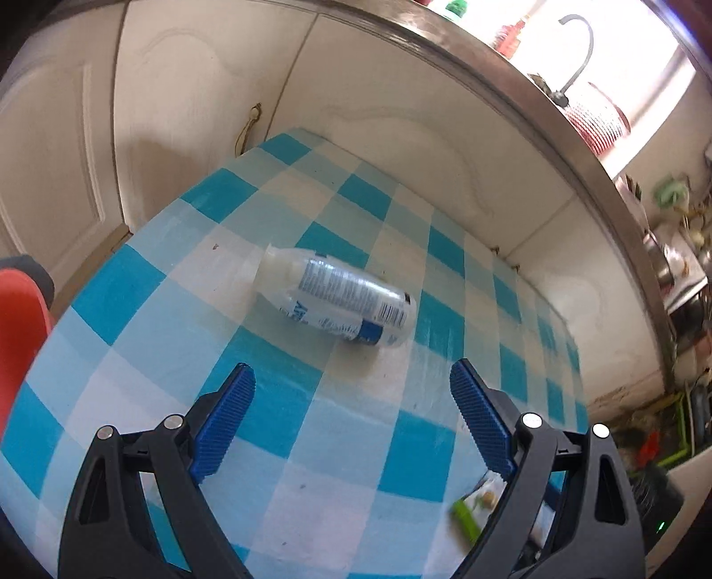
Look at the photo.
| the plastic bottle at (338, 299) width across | 3.9 cm |
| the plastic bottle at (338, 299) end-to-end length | 9.4 cm |
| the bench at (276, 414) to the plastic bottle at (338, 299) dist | 7.0 cm |
